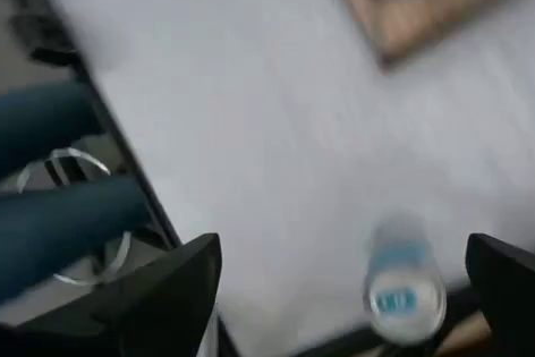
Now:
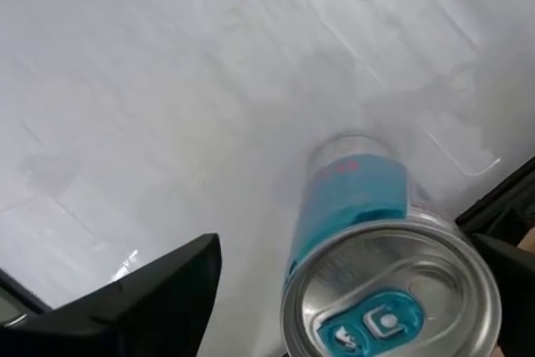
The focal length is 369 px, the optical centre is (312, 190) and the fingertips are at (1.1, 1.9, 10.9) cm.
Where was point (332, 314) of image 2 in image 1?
[383, 292]
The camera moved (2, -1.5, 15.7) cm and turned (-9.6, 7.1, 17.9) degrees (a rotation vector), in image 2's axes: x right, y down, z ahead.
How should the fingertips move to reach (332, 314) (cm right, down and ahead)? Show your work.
Same point in image 1: (383, 292)
Lens distortion: small
Corrected for the turn = (383, 292) rotated by (9.6, -7.1, -17.9) degrees = (353, 209)
Disparity in y = 209 - 314 = -105 px
Pixels from centre = 209 - 190 = 19 px
Depth = (focal length * move down - pixels from centre * move ahead) / disparity = (369 * (-1.5) - 19 * 15.7) / (-105) = (-553.5 - 298.3) / (-105) = -851.8 / (-105) = 8.1 cm
Right of the camera = (x - centre x) * depth / focal length = (332 - 312) * 8.1 / 369 = 0.4 cm
Down from the camera = (y - centre y) * depth / focal length = (314 - 190) * 8.1 / 369 = 2.7 cm
Offset = (right, down, depth) - fingertips = (0.4, 2.7, 8.1) - (1.1, 1.9, 10.9) = (-0.7, 0.8, -2.8) cm
Between the fingers? maybe
